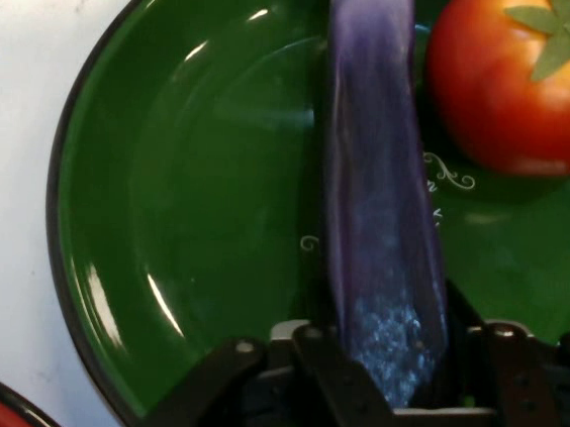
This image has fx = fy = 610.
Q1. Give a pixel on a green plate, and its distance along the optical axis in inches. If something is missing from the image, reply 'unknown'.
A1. column 201, row 219, 9 inches

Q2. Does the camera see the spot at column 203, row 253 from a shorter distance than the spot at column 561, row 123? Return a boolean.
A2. False

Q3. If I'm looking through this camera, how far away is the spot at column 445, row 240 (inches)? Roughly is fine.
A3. Approx. 9 inches

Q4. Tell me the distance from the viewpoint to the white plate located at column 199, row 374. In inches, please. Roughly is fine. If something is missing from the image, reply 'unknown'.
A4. unknown

